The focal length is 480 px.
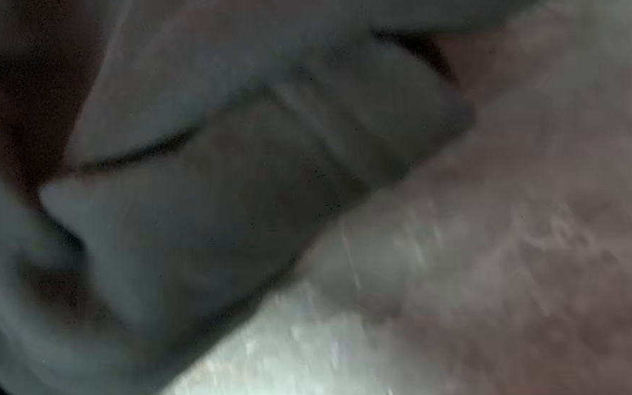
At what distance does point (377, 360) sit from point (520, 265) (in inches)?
1.53

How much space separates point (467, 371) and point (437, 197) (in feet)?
0.121

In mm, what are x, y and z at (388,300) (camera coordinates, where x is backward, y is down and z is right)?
(-122, 23, 17)

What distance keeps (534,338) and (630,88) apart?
0.050 m

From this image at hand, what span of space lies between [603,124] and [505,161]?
0.061 feet

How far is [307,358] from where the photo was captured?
13.0 centimetres

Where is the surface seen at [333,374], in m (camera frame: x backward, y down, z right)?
(-0.127, 0.043, 0.004)

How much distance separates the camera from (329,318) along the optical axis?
12.8 cm

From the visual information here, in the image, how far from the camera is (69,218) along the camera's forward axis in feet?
0.328

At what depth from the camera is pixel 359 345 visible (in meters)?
0.125

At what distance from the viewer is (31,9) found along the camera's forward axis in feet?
0.414

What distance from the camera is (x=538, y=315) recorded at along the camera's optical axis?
0.359 ft

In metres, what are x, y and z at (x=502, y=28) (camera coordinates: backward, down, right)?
(-0.111, -0.035, 0.040)

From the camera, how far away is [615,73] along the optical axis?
0.341ft

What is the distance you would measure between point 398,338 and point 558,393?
0.033 meters

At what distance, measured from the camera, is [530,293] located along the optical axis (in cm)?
11.0

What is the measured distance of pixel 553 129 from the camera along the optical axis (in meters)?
0.108
